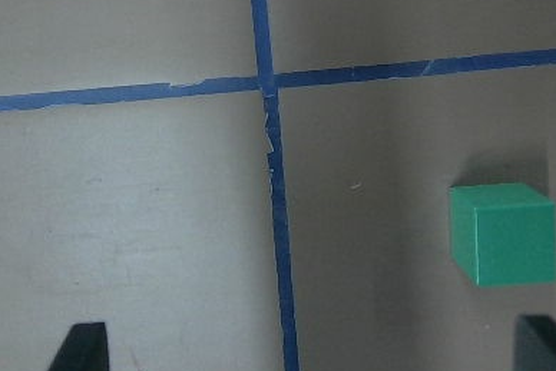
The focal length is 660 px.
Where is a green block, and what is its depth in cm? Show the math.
Location: (503, 222)
Endpoints: (503, 184), (503, 284)
Size in pixels = 284 - 184 = 100 px
True size: about 6.4 cm
Distance from the camera = focal length * true size / size in pixels = 660 * 6.4 / 100 = 42.2 cm
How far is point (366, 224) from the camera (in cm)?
44.0
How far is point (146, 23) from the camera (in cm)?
42.2
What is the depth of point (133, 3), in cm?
42.0
